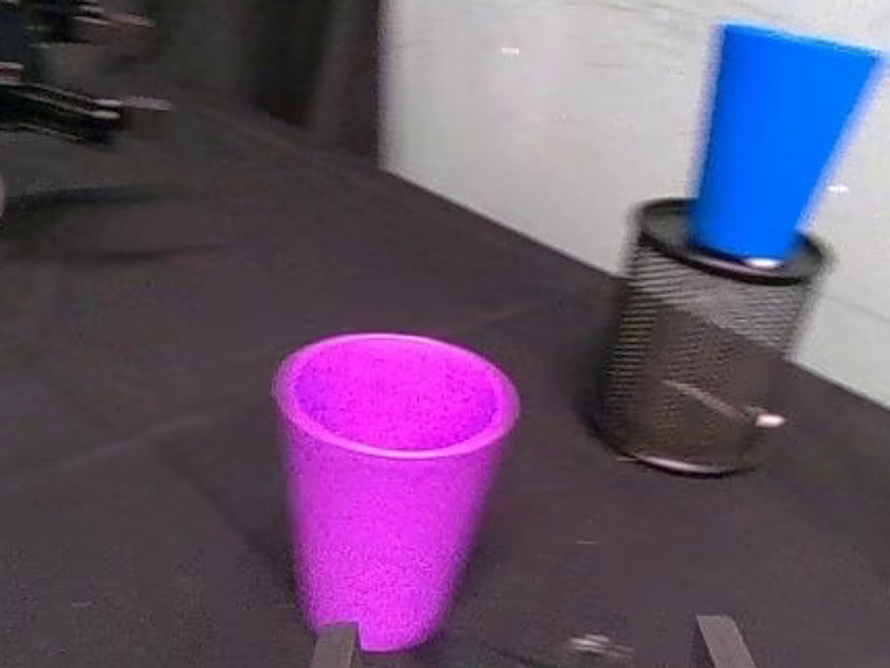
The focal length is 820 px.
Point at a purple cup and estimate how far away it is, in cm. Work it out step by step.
Location: (397, 420)
Opposite edges: (314, 629), (416, 337)
Span in pixels = sqrt((416 - 314)^2 + (629 - 337)^2) = 309 px
Actual span: about 9.5 cm
Depth = focal length * actual span / span in pixels = 820 * 9.5 / 309 = 25.2 cm
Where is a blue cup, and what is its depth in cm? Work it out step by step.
Location: (789, 92)
Opposite edges: (758, 259), (802, 37)
Span in pixels = sqrt((802 - 758)^2 + (259 - 37)^2) = 226 px
Actual span: about 8.3 cm
Depth = focal length * actual span / span in pixels = 820 * 8.3 / 226 = 30.1 cm
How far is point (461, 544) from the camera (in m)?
0.241
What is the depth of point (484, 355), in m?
0.426
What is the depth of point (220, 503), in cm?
29.7
